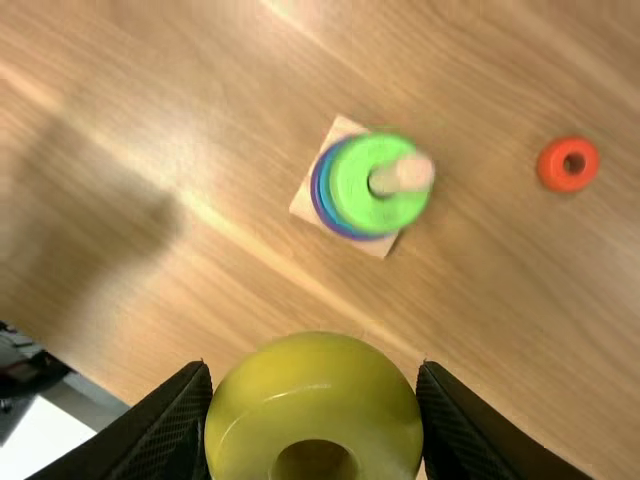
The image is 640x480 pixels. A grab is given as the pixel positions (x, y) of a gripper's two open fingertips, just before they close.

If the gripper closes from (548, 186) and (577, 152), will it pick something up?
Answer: No

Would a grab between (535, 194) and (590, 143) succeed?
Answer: Yes

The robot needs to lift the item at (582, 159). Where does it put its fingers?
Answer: [[558, 125], [561, 204]]

